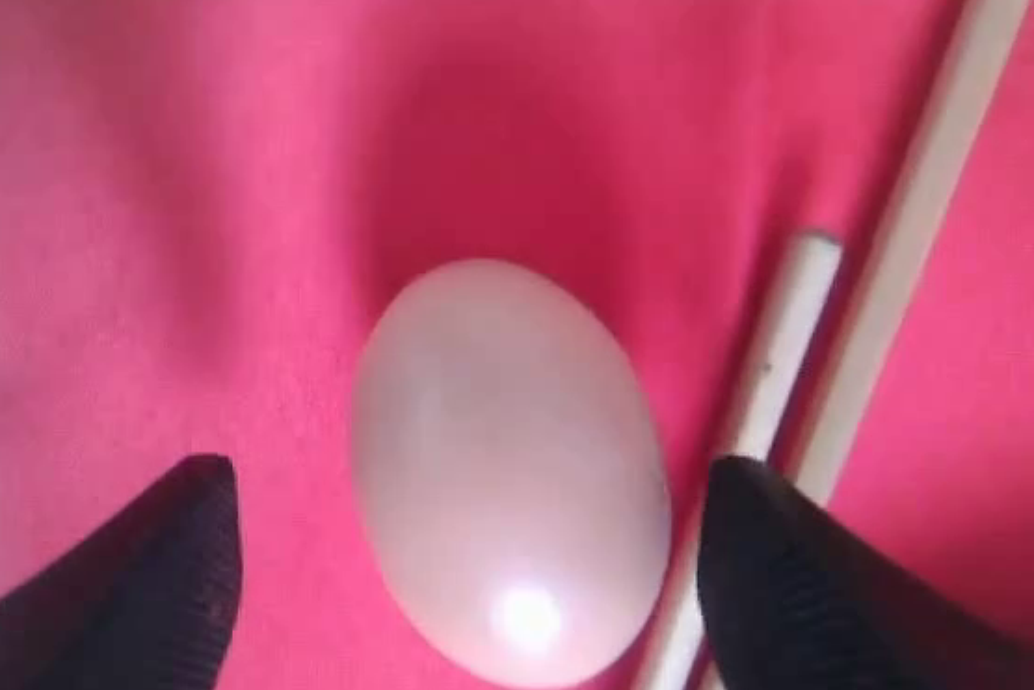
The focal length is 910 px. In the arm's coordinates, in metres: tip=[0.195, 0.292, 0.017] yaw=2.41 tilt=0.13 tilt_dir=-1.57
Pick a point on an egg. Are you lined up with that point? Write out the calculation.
Egg: pixel (506, 471)
Going straight down, the gripper lands at: (477, 524)
Offset right in the image ≈ 0.003 m
Offset up in the image ≈ 0.011 m
Image right, in the arm's axes = (cos(yaw), sin(yaw)) = (cos(2.41), sin(2.41)) = (-0.744, 0.668)
Image up, in the arm's axes = (-sin(yaw), cos(yaw)) = (-0.668, -0.744)
Move = offset right · image right + offset up · image up = 0.003 · (-0.744, 0.668) + 0.011 · (-0.668, -0.744) = (-0.010, -0.006) m
Goal = tip + move = (0.195, 0.292) + (-0.010, -0.006) = (0.185, 0.286) m
Length of the move = √((-0.010)² + (-0.006)²) = 0.012 m
Lined up (within 0.02 m)? 0.012 < 0.02, so yes
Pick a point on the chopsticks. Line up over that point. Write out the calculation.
Chopsticks: pixel (919, 227)
Going straight down, the gripper lands at: (477, 524)
Offset right in the image ≈ 0.061 m
Offset up in the image ≈ 0.037 m
Image right, in the arm's axes = (cos(yaw), sin(yaw)) = (cos(2.41), sin(2.41)) = (-0.744, 0.668)
Image up, in the arm's axes = (-sin(yaw), cos(yaw)) = (-0.668, -0.744)
Move = offset right · image right + offset up · image up = 0.061 · (-0.744, 0.668) + 0.037 · (-0.668, -0.744) = (-0.070, 0.013) m
Goal = tip + move = (0.195, 0.292) + (-0.070, 0.013) = (0.125, 0.305) m
Length of the move = √((-0.070)² + 0.013²) = 0.071 m
Lined up to begin with (within 0.02 m)? 0.071 ≥ 0.02, so no
